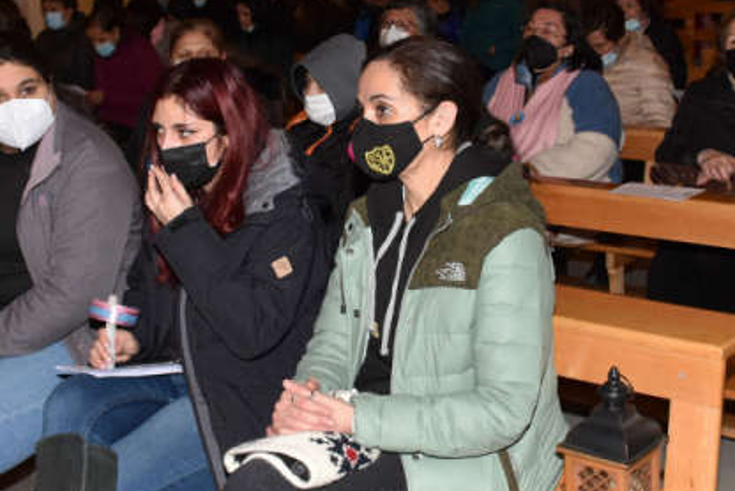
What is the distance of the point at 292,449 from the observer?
7.53 feet

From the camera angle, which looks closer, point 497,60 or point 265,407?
point 265,407

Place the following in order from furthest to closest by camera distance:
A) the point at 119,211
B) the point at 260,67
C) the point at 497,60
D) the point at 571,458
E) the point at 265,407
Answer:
the point at 497,60 > the point at 260,67 > the point at 119,211 > the point at 265,407 > the point at 571,458

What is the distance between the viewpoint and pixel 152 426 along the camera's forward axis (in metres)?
2.85

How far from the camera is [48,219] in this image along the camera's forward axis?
10.4 ft

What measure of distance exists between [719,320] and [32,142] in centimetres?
186

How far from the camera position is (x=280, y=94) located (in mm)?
4121

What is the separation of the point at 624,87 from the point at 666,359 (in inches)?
129

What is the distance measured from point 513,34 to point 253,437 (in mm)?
6653

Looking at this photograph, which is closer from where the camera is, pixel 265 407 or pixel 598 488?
pixel 598 488

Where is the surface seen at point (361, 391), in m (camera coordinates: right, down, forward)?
(-0.01, 0.30, 2.55)

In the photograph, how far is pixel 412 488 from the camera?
7.60 feet

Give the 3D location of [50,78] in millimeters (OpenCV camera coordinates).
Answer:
(-869, -461, 3329)

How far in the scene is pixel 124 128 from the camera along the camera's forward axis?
22.4 feet

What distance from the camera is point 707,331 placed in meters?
2.44

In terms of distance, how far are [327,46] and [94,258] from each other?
121 centimetres

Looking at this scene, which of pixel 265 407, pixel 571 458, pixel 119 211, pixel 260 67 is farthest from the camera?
pixel 260 67

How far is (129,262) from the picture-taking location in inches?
127

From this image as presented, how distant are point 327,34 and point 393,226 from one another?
280 inches

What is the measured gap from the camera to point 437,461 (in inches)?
92.1

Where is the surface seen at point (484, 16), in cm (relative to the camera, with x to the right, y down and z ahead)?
(89, -173, 893)

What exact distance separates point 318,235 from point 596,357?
2.24ft

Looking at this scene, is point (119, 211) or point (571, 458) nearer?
point (571, 458)
